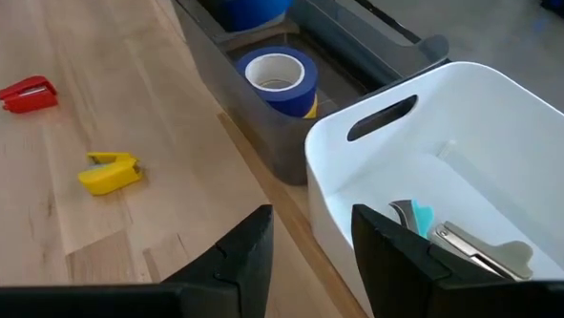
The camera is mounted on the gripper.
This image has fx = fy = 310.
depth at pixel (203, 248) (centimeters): 20.5
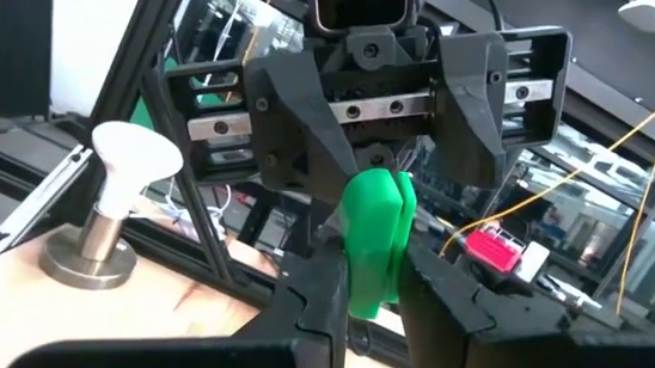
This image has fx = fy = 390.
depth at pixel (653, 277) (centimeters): 336.6
